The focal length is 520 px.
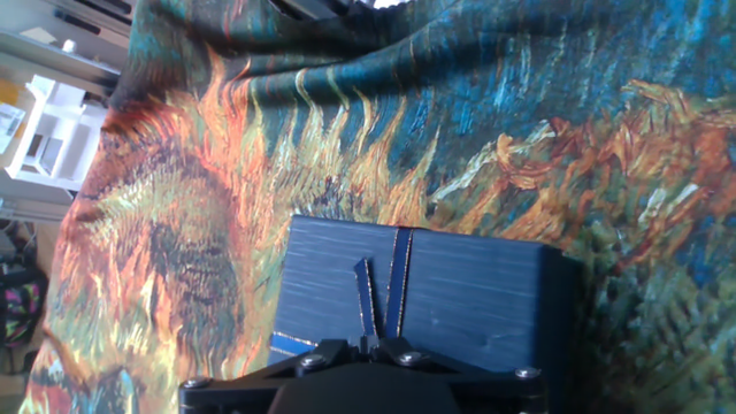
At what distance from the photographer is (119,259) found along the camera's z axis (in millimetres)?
592

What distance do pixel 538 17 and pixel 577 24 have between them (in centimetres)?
2.3

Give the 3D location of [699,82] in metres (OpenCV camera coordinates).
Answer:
(0.178, -0.065, 0.284)

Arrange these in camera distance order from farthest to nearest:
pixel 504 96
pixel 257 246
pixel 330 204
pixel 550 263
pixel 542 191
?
1. pixel 257 246
2. pixel 330 204
3. pixel 504 96
4. pixel 542 191
5. pixel 550 263

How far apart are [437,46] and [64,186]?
4.893 feet

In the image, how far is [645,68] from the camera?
0.988ft

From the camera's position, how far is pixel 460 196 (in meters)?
0.35

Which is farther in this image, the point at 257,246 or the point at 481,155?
the point at 257,246

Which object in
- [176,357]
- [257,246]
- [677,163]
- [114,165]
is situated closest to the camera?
[677,163]

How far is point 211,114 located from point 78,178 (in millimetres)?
1217

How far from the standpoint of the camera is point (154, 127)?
581 mm

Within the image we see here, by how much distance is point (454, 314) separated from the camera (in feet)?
0.85

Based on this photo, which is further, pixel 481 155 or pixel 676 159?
pixel 481 155

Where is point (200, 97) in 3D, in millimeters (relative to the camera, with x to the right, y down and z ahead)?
(-180, -111, 550)

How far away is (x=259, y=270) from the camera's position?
1.510 feet

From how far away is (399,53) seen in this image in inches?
14.26

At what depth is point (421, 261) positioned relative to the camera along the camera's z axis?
27.3 centimetres

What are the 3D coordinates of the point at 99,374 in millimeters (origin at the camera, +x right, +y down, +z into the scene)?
(-300, 190, 576)

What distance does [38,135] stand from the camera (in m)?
1.43

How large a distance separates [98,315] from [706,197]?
598 mm

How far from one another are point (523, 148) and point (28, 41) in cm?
47.6

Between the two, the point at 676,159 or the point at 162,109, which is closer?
the point at 676,159

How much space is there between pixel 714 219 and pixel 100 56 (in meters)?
1.91
